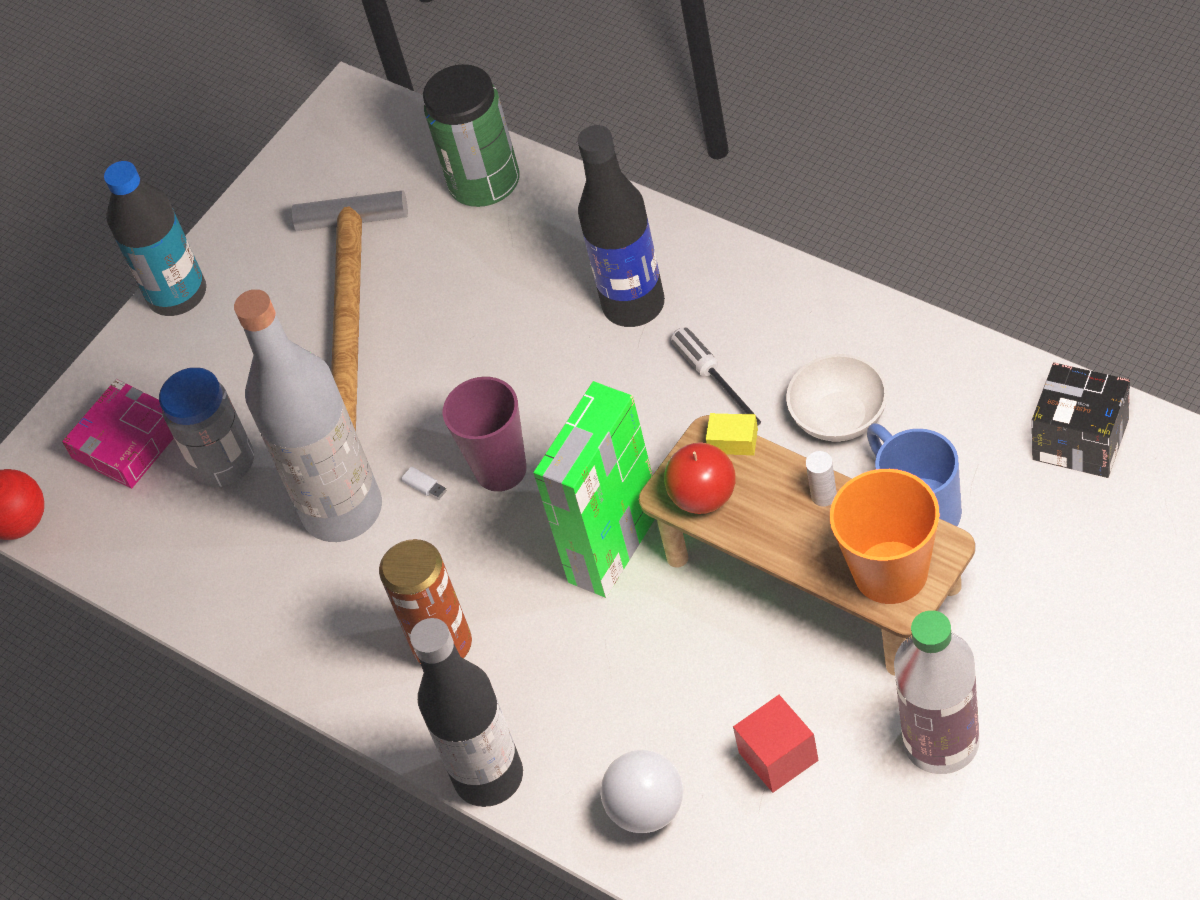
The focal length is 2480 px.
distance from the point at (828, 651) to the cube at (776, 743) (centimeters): 13
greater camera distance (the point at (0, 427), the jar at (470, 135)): point at (0, 427)
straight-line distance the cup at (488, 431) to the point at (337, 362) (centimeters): 18
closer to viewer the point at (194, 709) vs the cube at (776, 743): cube at (776, 743)
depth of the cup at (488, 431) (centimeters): 223
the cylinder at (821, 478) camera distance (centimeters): 203
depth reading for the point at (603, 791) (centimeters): 199
